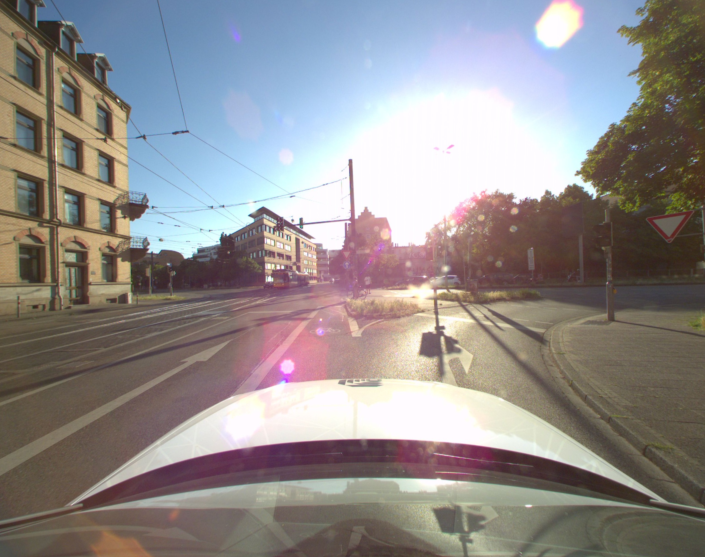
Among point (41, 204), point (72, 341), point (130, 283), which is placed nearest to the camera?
point (72, 341)

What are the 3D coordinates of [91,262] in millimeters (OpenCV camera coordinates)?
(-17109, -1019, 17736)

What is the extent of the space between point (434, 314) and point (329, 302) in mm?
8012

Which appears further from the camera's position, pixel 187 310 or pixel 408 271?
pixel 408 271

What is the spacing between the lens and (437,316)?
9693 mm

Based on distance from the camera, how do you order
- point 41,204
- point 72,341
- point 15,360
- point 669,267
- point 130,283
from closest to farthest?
1. point 15,360
2. point 72,341
3. point 41,204
4. point 130,283
5. point 669,267

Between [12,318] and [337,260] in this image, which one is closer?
[12,318]

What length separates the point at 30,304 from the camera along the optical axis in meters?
14.1

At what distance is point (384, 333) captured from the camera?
688cm

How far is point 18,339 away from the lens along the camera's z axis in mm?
7237

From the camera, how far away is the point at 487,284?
25827 mm

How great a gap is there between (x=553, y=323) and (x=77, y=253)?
2573 centimetres

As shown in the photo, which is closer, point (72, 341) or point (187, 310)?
point (72, 341)

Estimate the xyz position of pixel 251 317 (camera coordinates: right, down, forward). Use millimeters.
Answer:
(-3845, 1478, 10255)

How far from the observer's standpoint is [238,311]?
496 inches

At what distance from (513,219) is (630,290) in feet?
114

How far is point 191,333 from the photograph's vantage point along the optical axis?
291 inches

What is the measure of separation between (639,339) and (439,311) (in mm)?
6365

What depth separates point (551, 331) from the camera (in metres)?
6.60

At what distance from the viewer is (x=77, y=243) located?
1695 cm

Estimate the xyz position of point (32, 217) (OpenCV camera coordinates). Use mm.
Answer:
(-16896, -3168, 14368)

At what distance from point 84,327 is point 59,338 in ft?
7.63

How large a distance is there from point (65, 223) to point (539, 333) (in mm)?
24146
